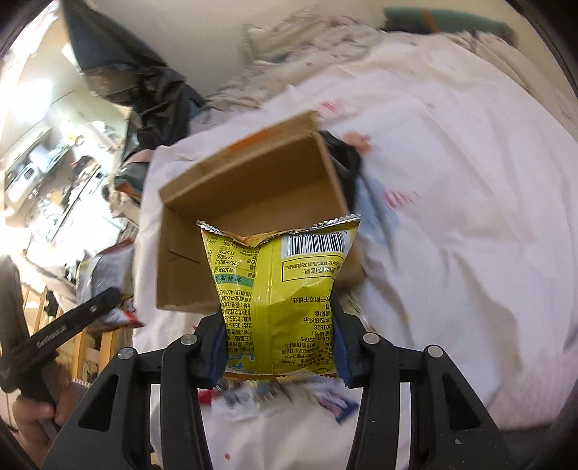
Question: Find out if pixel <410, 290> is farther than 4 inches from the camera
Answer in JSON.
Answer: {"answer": true}

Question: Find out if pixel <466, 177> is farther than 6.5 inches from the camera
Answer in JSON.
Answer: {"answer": true}

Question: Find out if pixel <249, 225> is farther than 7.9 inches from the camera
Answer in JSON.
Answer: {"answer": true}

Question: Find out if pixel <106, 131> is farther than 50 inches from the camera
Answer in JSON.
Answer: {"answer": true}

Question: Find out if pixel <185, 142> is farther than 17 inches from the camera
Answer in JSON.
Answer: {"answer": true}

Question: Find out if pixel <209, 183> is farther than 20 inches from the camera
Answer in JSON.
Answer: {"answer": false}

